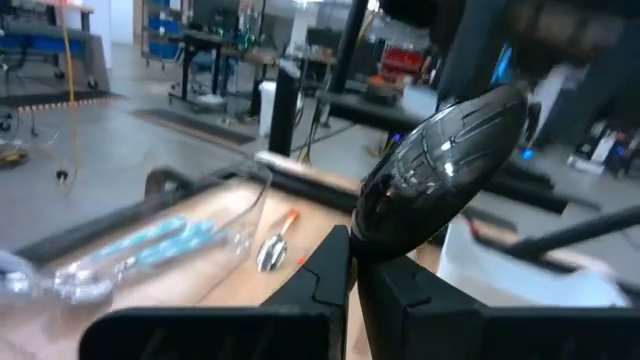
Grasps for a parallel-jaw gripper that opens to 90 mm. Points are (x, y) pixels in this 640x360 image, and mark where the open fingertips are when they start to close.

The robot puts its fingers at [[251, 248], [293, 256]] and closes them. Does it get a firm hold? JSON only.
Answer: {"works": true}

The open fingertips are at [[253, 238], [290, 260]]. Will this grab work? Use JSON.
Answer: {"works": false, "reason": "blocked"}

